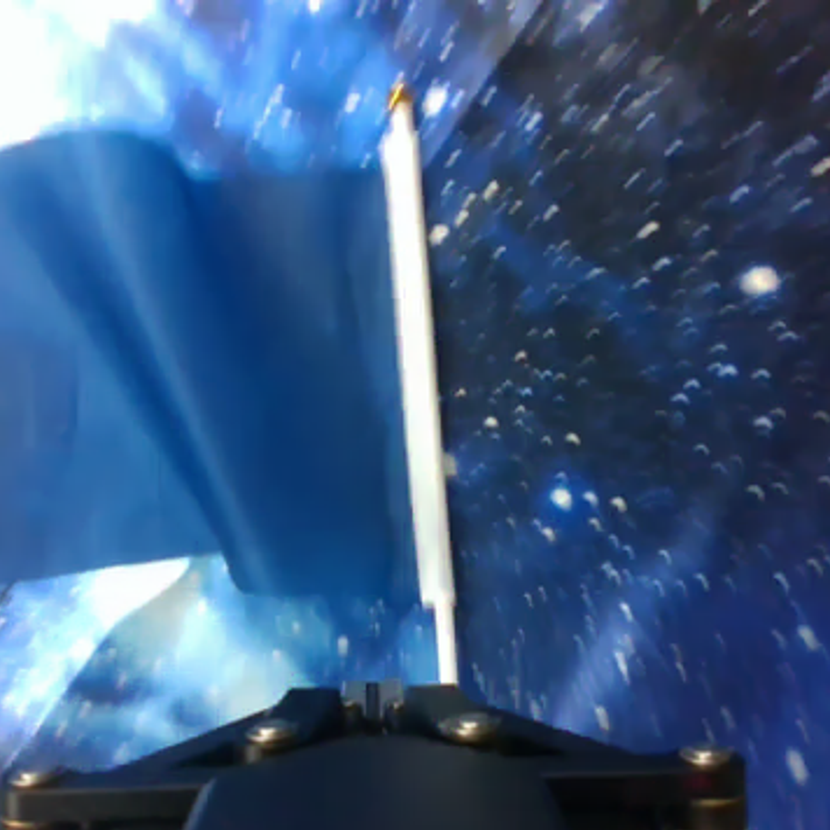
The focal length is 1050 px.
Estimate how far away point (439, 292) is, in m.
0.329
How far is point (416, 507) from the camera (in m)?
0.320
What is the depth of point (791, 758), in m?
0.315
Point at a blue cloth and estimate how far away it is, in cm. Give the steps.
Pixel: (143, 306)
Edges: (128, 135), (162, 558)
Span in the image = √((162 − 128)² + (558 − 135)²) = 424 px
Real span ≈ 12.9 cm
Depth = focal length × real span / span in the image = 1050 × 12.9 / 424 = 31.9 cm
